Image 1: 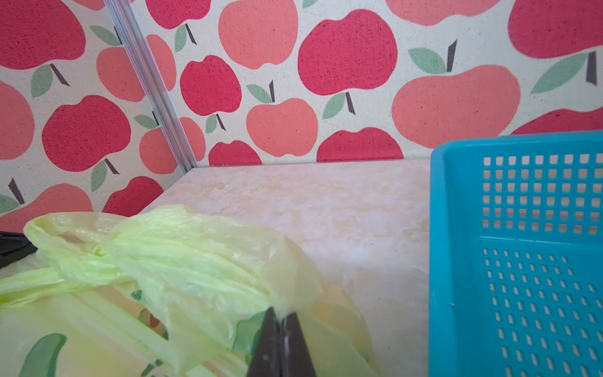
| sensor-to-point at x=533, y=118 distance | 18 in |
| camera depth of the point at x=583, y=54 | 16 in |
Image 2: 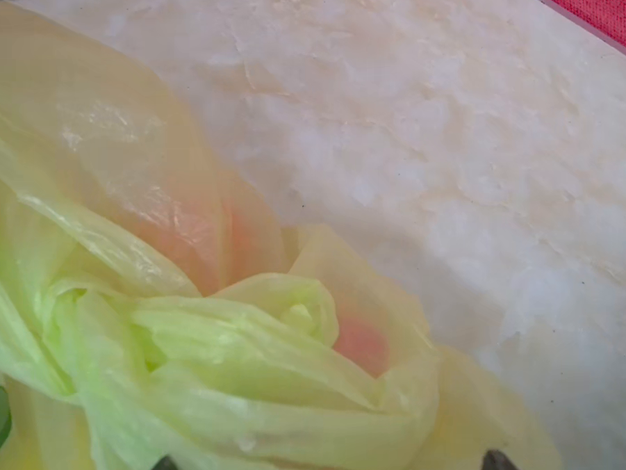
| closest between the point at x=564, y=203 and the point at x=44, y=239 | the point at x=44, y=239 |
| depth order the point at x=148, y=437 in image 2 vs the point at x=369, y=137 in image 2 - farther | the point at x=369, y=137 in image 2 |
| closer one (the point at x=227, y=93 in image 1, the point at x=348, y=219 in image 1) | the point at x=348, y=219 in image 1 |
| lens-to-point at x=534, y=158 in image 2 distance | 13 in |
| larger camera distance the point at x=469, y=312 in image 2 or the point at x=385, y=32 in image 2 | the point at x=385, y=32 in image 2 |
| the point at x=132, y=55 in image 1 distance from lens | 25 in |
